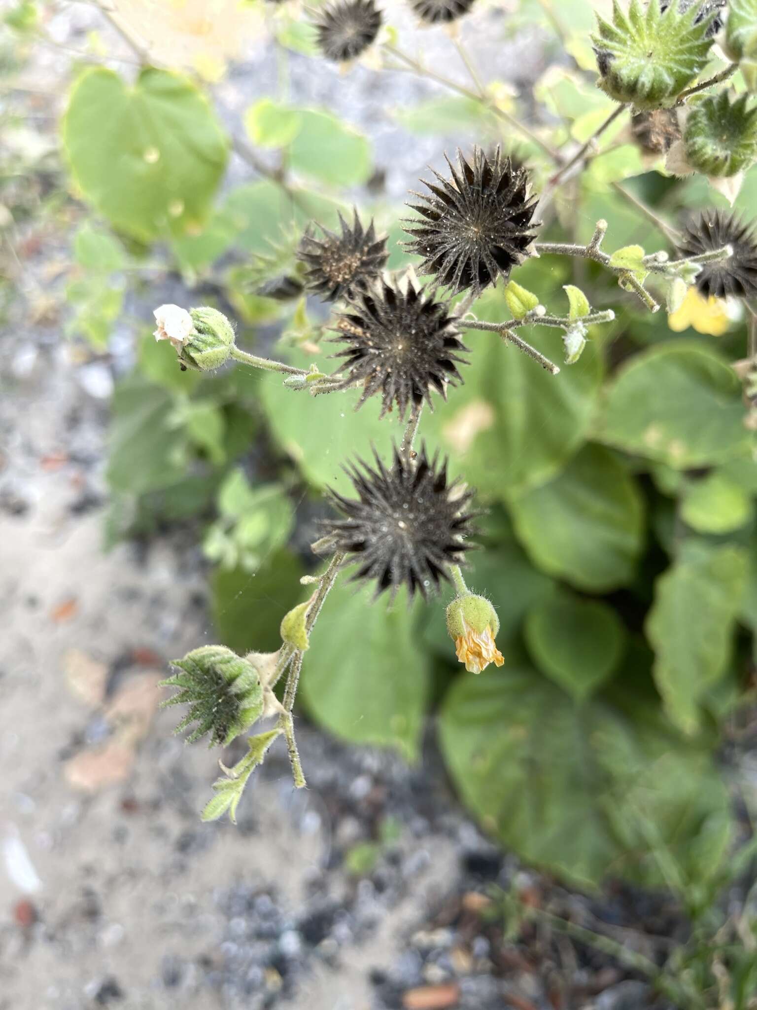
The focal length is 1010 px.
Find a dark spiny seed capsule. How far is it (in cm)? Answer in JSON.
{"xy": [403, 523], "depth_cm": 15.4}
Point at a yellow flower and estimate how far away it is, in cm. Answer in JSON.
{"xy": [701, 314], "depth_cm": 22.3}
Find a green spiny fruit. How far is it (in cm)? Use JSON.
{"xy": [216, 693], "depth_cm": 16.2}
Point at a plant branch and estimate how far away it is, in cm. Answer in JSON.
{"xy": [516, 340], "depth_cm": 15.7}
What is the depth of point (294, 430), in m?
0.32
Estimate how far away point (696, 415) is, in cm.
32.8
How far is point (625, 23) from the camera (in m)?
0.15
